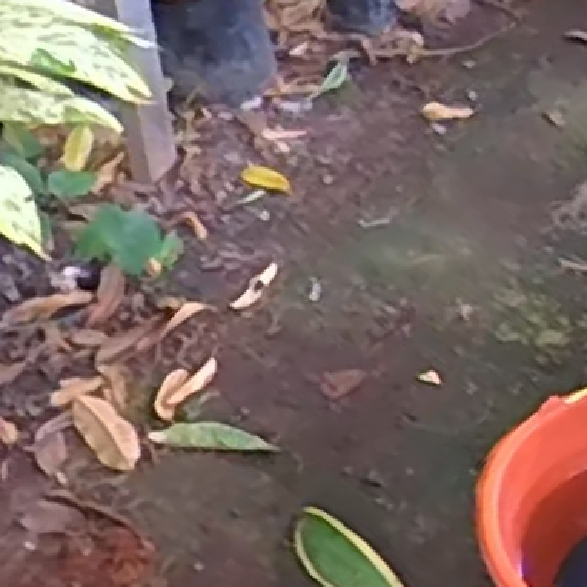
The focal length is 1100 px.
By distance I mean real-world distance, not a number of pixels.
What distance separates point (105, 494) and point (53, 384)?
19.6cm

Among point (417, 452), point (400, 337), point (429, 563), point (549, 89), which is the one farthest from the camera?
point (549, 89)

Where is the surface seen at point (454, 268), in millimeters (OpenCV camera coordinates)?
(201, -32, 1366)

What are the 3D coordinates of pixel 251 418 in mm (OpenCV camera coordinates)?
(-45, 137, 1221)

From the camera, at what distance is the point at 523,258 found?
53.15 inches

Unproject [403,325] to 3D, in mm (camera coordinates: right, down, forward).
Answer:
(129, 37, 1289)

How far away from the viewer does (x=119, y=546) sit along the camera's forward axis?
1.120m

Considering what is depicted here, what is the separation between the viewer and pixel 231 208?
152.7 cm

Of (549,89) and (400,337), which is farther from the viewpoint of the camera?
(549,89)

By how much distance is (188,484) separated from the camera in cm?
116.2

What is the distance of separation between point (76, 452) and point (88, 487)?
5.8cm

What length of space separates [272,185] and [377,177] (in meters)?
0.148

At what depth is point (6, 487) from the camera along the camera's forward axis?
3.974 ft

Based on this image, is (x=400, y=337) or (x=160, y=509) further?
(x=400, y=337)

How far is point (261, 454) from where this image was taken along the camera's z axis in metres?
1.172

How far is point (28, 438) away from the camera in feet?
4.126

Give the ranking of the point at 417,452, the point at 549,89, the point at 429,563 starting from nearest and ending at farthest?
the point at 429,563 < the point at 417,452 < the point at 549,89

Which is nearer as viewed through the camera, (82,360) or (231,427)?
(231,427)

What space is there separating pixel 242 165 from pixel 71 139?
244 mm

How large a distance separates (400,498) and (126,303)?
0.467 metres

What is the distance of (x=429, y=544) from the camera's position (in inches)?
41.33

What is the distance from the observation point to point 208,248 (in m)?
1.472

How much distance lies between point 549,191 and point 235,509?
607 mm
